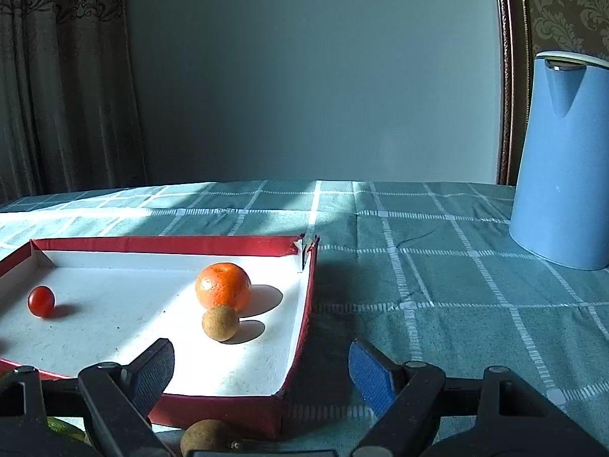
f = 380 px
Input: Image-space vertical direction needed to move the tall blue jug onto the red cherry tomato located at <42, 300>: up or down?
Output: Down
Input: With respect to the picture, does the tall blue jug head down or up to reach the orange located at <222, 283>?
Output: Down
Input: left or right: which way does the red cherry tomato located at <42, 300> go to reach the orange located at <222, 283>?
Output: Right
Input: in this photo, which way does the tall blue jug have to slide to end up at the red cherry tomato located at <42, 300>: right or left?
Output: Left
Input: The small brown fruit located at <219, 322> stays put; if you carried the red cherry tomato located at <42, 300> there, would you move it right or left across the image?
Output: Right
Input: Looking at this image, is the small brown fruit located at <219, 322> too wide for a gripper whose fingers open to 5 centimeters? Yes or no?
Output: No
